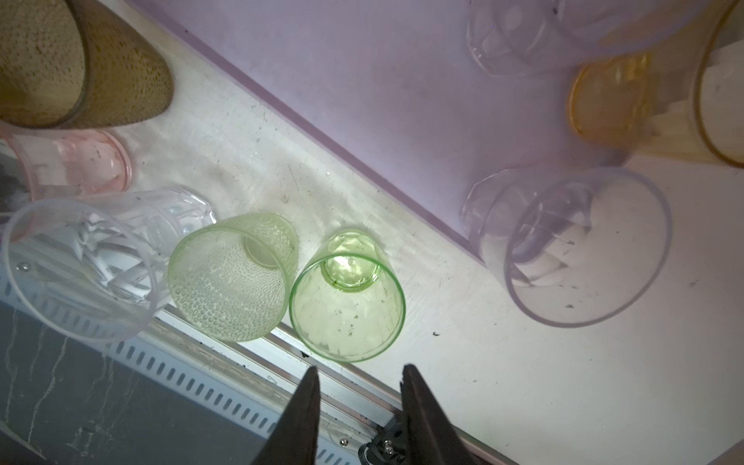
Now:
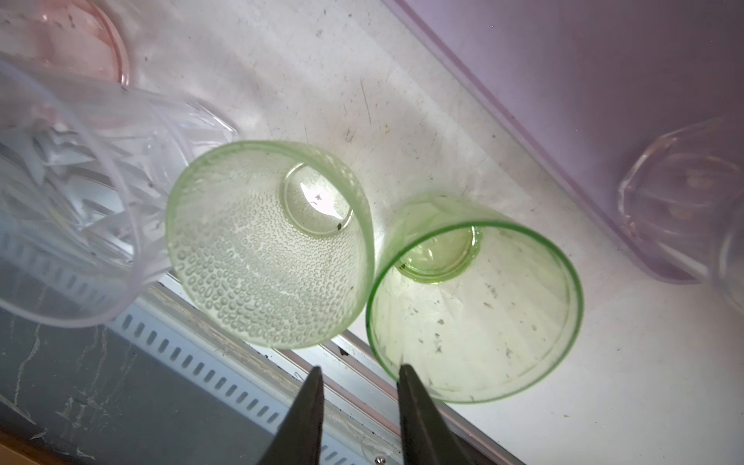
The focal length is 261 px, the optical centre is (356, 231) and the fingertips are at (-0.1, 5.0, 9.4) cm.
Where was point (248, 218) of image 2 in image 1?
[219, 262]
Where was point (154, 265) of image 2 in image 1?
[159, 301]
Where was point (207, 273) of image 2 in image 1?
[193, 301]
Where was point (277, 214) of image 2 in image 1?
[241, 256]
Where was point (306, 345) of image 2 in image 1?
[254, 338]
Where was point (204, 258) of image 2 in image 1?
[191, 291]
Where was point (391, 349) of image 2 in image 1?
[313, 335]
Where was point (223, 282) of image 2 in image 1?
[204, 306]
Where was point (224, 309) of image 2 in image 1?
[205, 322]
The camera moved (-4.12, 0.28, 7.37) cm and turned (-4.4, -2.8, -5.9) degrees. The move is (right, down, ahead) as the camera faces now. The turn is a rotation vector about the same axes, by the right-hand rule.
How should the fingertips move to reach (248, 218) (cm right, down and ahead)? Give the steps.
Same point in image 1: (219, 262)
Lens distortion: small
With the camera's turn undone = (219, 262) rotated by (4.4, 2.8, 5.9) degrees = (234, 228)
Parallax in x = 234 − 248 = -14 px
Pixels from centre = 234 − 356 = -122 px
Depth = (focal length × move right − pixels from centre × move ahead) ÷ parallax = (261 × (-4.12) − (-122) × 7.37) ÷ (-14) = (-1075.32 − (-899.14)) ÷ (-14) = -176.18 ÷ (-14) = 12.6 cm
Right of the camera = (x − centre x) × depth ÷ focal length = (248 − 356) × 12.6 ÷ 261 = -5.2 cm
Down from the camera = (y − centre y) × depth ÷ focal length = (218 − 231) × 12.6 ÷ 261 = -0.6 cm
Offset = (right, down, depth) − fingertips = (-5.2, -0.6, 12.6) − (-0.1, 5.0, 9.4) = (-5.1, -5.6, 3.2) cm
Between the fingers? no
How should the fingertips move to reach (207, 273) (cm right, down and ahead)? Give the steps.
Same point in image 1: (193, 301)
Lens distortion: small, but non-square pixels can throw off triangulation
Depth ≈ 10.5 cm
Right of the camera = (x − centre x) × depth ÷ focal length = (207 − 356) × 10.5 ÷ 261 = -6.0 cm
Down from the camera = (y − centre y) × depth ÷ focal length = (273 − 231) × 10.5 ÷ 261 = 1.7 cm
Offset = (right, down, depth) − fingertips = (-6.0, 1.7, 10.5) − (-0.1, 5.0, 9.4) = (-5.9, -3.3, 1.1) cm
Between the fingers? no
